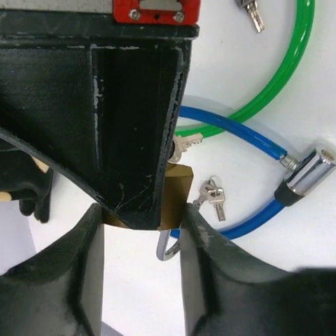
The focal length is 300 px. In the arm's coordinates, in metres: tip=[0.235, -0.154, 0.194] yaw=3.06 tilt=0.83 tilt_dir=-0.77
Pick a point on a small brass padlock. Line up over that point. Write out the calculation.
Small brass padlock: pixel (178, 192)
Where the gripper would land: (272, 129)
Offset right in the picture: about 0.020 m (measured parallel to the ground, though from here the point appears left of the landing spot)
Offset up in the picture: about 0.016 m (measured parallel to the ground, though from here the point appears below the landing spot)
Picture right, in the arm's axes = (cos(yaw), sin(yaw)) = (cos(3.06), sin(3.06)) = (-0.997, 0.082)
Picture up, in the arm's axes = (-sin(yaw), cos(yaw)) = (-0.082, -0.997)
Move = offset right * picture right + offset up * picture up = 0.020 * (-0.997, 0.082) + 0.016 * (-0.082, -0.997) = (-0.021, -0.014) m
Target = tip + move = (0.235, -0.154) + (-0.021, -0.014) = (0.214, -0.168) m
Distance to move = sqrt((-0.021)^2 + (-0.014)^2) = 0.025 m
Already lined up (within 0.02 m)? 0.025 >= 0.02, so no
